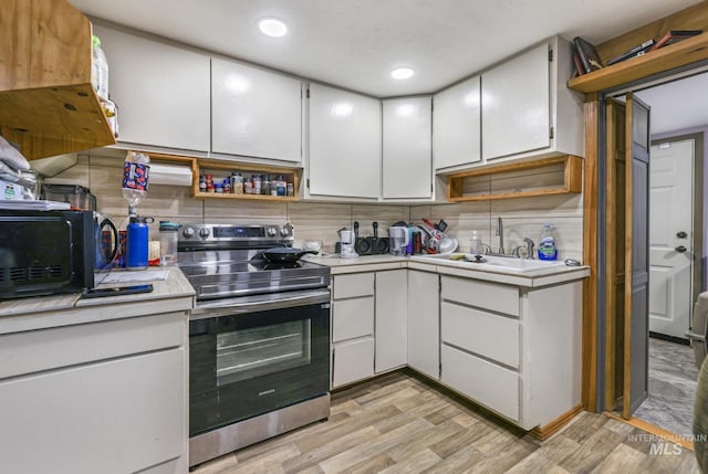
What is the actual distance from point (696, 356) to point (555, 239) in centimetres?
93

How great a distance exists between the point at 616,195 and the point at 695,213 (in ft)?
6.19

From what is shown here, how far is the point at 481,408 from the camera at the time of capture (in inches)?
79.3

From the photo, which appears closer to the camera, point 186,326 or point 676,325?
point 186,326

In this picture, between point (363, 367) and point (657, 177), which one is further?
point (657, 177)

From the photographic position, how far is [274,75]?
2.16m

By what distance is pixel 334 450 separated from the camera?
1643mm

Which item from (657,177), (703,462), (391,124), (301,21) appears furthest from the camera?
(657,177)

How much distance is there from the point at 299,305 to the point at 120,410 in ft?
2.86

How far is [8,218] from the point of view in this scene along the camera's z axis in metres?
1.01

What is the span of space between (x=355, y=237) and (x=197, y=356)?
1539mm

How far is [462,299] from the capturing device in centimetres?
198

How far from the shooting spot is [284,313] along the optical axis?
1.73m

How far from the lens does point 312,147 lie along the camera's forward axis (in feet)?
7.63

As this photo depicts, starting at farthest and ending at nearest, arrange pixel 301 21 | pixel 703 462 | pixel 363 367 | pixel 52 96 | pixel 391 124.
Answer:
pixel 391 124 → pixel 363 367 → pixel 301 21 → pixel 52 96 → pixel 703 462

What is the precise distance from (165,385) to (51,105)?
108 cm

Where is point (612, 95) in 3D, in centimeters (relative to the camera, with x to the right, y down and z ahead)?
(154, -85, 192)

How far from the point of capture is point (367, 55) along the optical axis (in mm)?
2039

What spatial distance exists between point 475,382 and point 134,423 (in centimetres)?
170

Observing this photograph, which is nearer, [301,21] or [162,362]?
[162,362]

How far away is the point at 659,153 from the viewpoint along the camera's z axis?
10.6 ft

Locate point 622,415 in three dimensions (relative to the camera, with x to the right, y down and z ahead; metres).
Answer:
(1.57, 1.05, 1.89)

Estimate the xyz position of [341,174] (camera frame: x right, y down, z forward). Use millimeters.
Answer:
(-97, -479, 2451)
